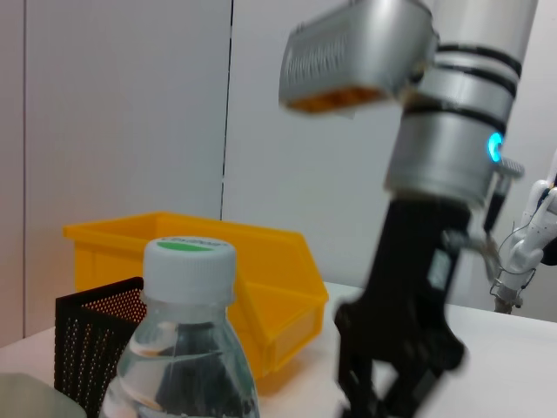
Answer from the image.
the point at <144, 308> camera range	15in
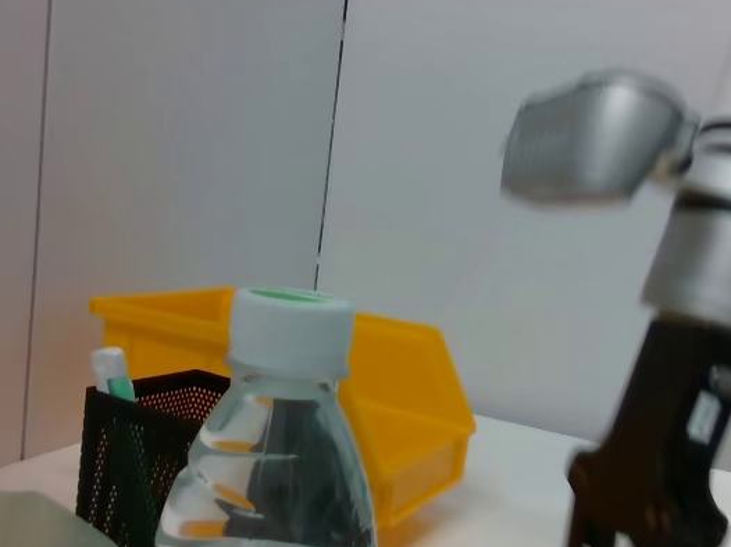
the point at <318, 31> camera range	34in
